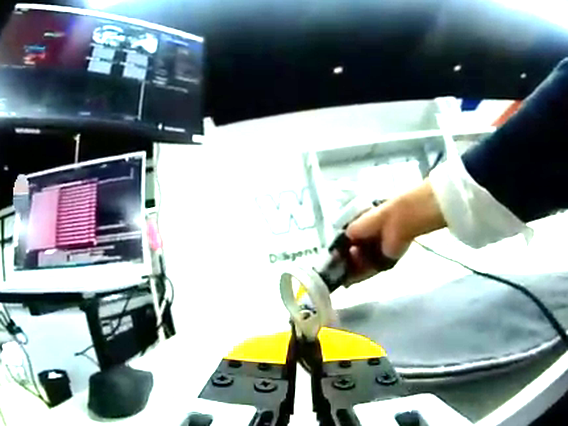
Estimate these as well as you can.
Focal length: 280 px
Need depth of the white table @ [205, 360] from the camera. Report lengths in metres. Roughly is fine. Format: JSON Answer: {"estimate_m": 0.3}
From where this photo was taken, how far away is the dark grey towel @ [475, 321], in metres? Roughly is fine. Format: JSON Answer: {"estimate_m": 0.2}
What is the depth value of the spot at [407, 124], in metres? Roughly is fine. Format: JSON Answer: {"estimate_m": 3.3}
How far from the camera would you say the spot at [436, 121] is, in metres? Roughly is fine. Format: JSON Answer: {"estimate_m": 2.8}
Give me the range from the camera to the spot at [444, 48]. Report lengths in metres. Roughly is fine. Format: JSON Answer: {"estimate_m": 2.4}
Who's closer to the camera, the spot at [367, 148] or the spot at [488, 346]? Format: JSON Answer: {"estimate": "spot at [488, 346]"}
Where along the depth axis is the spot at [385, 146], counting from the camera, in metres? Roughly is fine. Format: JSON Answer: {"estimate_m": 2.8}
